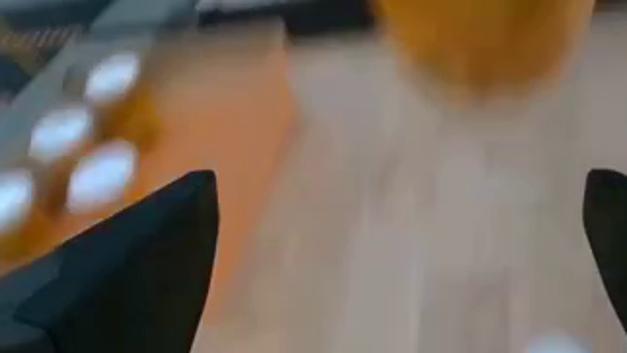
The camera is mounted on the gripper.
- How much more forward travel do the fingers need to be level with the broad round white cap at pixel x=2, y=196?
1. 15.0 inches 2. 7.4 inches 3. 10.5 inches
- 3.
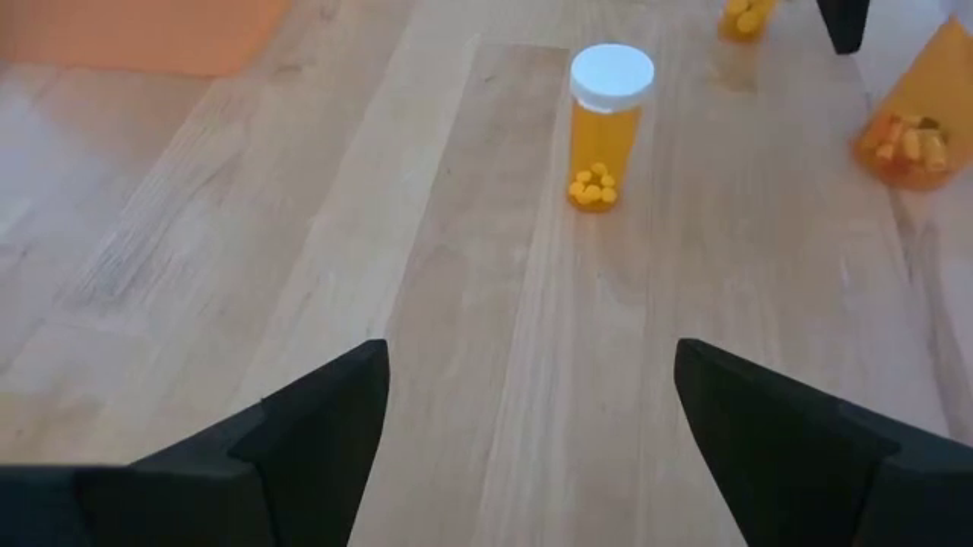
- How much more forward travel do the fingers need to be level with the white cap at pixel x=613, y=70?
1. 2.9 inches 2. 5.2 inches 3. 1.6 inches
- 1.
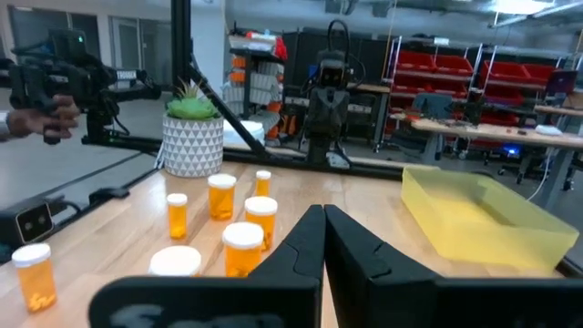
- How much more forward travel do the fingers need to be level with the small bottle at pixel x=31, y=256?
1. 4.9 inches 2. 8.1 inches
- 1.
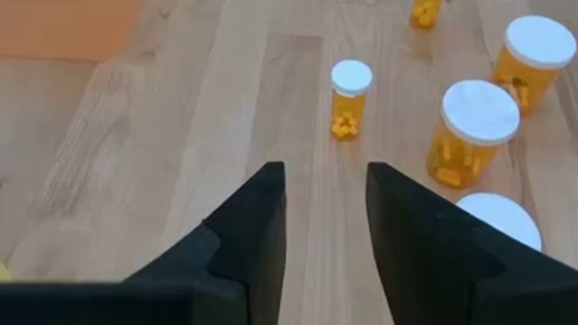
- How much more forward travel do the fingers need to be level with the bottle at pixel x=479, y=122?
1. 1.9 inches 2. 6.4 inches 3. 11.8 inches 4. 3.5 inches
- 2.
